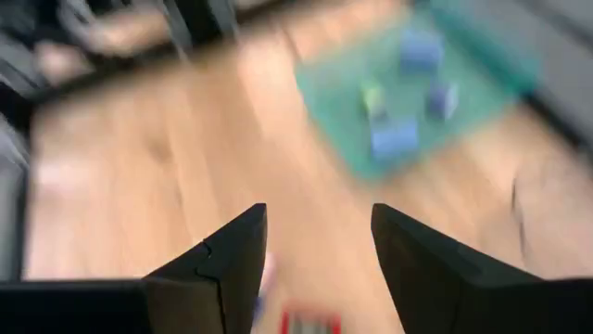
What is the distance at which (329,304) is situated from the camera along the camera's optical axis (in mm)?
318

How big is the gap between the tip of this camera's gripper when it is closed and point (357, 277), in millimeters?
248

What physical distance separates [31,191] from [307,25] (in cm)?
51.6

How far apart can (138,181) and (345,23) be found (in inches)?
16.38

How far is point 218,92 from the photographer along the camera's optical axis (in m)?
0.486

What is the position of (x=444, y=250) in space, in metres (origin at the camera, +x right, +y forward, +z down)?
(0.034, 0.069, 0.020)

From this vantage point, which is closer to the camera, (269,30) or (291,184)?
(291,184)

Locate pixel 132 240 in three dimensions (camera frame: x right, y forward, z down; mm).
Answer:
(-211, 390, 99)

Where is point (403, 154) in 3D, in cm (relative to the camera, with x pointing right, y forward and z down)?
(13.9, 38.4, -1.3)

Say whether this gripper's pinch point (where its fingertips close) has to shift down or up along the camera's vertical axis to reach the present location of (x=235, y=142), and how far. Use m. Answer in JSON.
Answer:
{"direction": "up", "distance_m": 0.051}

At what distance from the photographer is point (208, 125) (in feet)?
1.502

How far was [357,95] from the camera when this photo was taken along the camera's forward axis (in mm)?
437

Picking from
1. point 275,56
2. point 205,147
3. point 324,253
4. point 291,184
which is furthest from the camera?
point 275,56

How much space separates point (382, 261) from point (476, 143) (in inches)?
13.67

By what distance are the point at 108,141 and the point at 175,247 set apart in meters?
0.228

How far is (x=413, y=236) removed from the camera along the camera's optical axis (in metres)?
0.078

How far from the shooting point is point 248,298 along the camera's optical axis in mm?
79

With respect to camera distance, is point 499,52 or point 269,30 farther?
point 269,30

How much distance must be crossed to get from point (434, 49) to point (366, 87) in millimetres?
111

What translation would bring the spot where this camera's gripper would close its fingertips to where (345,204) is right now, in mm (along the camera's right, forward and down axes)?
(50, 257, 30)

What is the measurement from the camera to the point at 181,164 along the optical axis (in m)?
0.433

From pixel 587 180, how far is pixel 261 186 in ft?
1.233

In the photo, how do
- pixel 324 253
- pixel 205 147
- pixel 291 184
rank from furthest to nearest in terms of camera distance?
1. pixel 205 147
2. pixel 291 184
3. pixel 324 253

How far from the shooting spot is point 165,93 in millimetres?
505

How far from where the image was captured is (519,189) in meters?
0.341

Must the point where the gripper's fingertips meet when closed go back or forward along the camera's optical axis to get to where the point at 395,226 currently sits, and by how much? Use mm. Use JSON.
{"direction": "back", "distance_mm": 22}
